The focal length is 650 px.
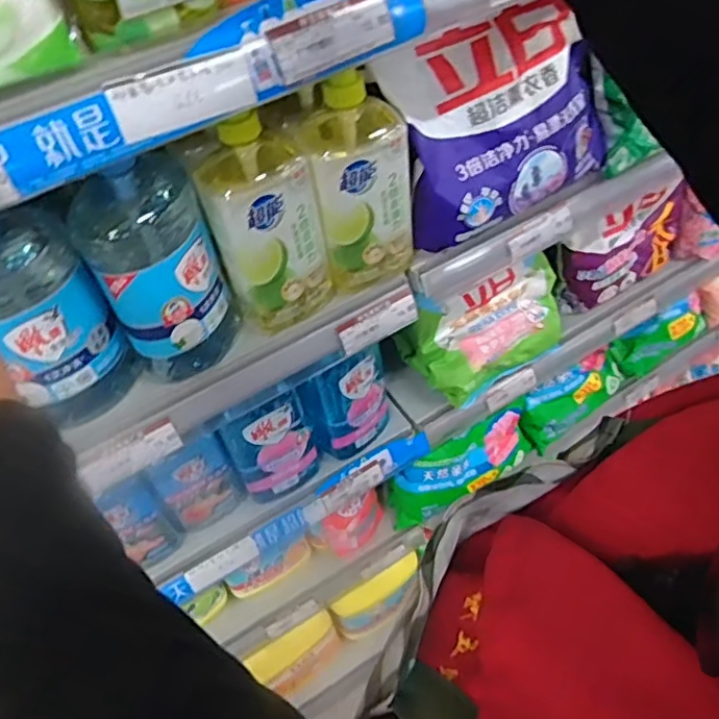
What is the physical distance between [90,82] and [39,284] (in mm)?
194

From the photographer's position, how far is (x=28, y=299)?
1.734ft

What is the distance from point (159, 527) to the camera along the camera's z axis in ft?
2.562

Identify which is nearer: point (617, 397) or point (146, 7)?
point (146, 7)

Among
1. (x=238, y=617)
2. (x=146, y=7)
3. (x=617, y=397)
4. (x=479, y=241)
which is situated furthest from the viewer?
(x=617, y=397)

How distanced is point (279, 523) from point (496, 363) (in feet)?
1.195

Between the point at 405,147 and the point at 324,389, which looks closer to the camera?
the point at 405,147

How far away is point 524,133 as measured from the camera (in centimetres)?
64.8

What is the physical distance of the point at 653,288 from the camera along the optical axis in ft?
3.392

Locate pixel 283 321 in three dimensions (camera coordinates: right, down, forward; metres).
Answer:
(-0.076, -0.038, 0.651)

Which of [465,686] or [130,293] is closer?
[465,686]

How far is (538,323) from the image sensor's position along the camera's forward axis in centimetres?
91.7

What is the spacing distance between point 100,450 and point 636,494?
1.581 ft

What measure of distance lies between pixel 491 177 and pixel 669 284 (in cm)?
53.5

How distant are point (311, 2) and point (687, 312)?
1069mm

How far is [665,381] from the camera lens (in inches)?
53.36

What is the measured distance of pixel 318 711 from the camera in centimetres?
124.5

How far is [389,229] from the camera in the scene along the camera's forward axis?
2.071ft

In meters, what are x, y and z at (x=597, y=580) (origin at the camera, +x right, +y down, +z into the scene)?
(0.089, 0.083, 0.243)

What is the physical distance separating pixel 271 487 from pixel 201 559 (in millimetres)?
127

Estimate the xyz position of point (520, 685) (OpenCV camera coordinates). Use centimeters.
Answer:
(5.4, 11.0, 21.9)

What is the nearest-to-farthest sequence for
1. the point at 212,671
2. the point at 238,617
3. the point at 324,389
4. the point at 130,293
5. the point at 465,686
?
the point at 465,686 < the point at 212,671 < the point at 130,293 < the point at 324,389 < the point at 238,617

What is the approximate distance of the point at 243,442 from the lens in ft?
2.509
